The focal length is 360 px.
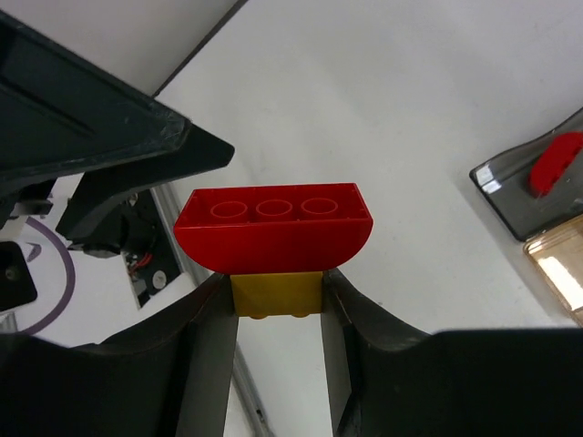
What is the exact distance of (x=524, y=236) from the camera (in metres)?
0.361

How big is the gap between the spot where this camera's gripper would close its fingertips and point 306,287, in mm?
22

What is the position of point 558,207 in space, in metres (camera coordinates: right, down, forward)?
(0.262, -0.014, 0.352)

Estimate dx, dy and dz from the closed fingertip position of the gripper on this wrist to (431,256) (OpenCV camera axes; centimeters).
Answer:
(16.0, 2.0, 25.3)

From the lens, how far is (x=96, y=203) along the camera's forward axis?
8.43 inches

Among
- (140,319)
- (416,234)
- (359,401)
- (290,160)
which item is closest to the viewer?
(359,401)

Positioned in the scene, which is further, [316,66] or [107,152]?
[316,66]

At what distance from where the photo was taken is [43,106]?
13.3 centimetres

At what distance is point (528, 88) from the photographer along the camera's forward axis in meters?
0.381

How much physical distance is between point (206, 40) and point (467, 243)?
24.79 inches

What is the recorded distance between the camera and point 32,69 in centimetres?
13.1

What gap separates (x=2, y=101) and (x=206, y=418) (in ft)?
0.437

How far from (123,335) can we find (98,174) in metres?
0.165

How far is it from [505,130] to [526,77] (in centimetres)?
6.1

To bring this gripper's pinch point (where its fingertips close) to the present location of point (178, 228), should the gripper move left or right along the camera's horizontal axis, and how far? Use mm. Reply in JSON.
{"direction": "left", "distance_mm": 31}

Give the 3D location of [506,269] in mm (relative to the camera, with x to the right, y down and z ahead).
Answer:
(218, 50, 366)

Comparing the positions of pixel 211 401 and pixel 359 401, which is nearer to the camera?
pixel 359 401

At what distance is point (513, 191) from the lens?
0.373 meters

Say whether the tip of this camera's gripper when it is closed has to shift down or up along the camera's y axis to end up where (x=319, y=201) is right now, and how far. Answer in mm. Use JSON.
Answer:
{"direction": "up", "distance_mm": 26}

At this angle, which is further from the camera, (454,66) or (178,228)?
(454,66)

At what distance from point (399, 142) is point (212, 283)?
0.378 metres

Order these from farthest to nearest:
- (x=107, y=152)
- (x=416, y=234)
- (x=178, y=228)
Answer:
1. (x=416, y=234)
2. (x=107, y=152)
3. (x=178, y=228)

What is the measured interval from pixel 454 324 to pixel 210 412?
1.157 feet

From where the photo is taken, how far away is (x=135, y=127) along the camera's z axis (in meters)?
0.133

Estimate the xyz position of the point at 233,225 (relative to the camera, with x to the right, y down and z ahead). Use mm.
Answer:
(-19, 1, 113)

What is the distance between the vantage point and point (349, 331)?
0.255ft

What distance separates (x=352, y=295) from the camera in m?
0.103
